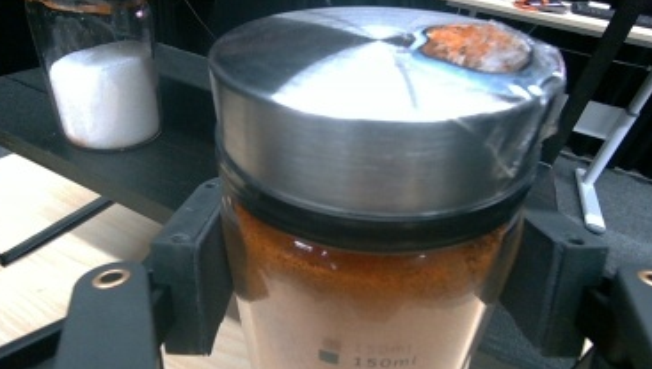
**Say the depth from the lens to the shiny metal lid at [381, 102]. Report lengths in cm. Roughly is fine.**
5 centimeters

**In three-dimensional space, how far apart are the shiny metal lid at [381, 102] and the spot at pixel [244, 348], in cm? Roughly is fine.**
28 centimeters

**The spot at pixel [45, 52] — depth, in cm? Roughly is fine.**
18 centimeters

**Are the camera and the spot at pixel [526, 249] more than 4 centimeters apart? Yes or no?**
yes

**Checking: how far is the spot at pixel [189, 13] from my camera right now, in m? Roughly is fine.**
1.50 meters

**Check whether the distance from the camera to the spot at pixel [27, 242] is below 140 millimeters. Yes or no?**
no

